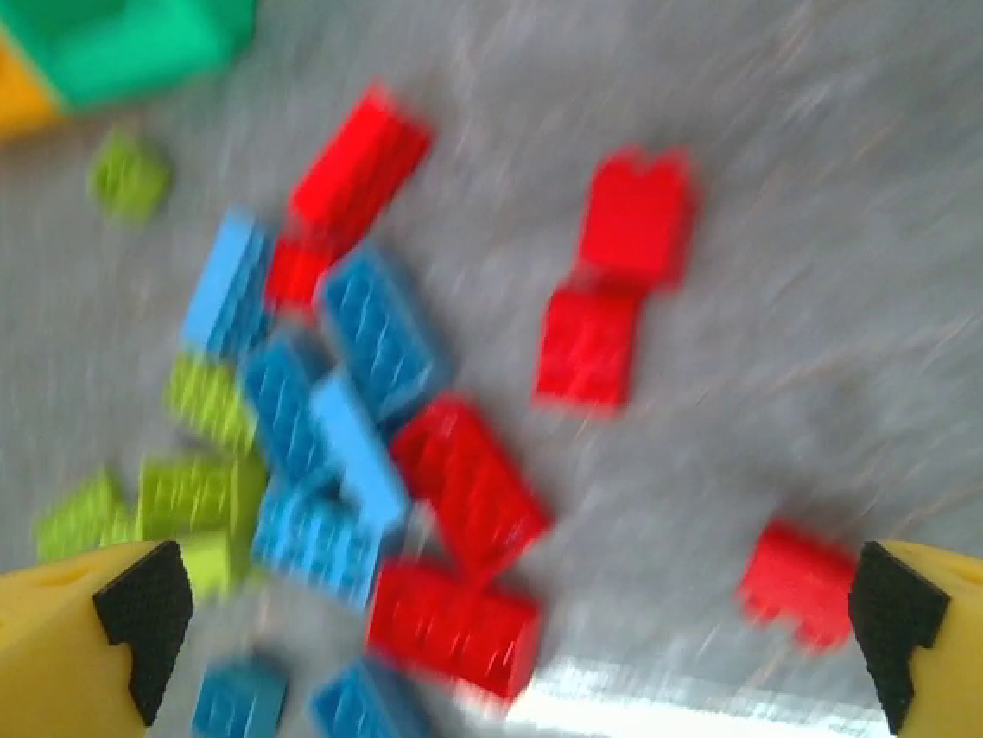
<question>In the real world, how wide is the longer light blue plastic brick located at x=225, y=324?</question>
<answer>30 millimetres</answer>
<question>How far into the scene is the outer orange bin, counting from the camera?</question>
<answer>379 millimetres</answer>
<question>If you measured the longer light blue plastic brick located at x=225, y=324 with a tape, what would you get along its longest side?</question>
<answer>63 millimetres</answer>
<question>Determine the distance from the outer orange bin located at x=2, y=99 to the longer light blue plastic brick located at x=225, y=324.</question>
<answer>214 millimetres</answer>
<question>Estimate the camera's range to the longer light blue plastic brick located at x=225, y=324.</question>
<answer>308 millimetres</answer>
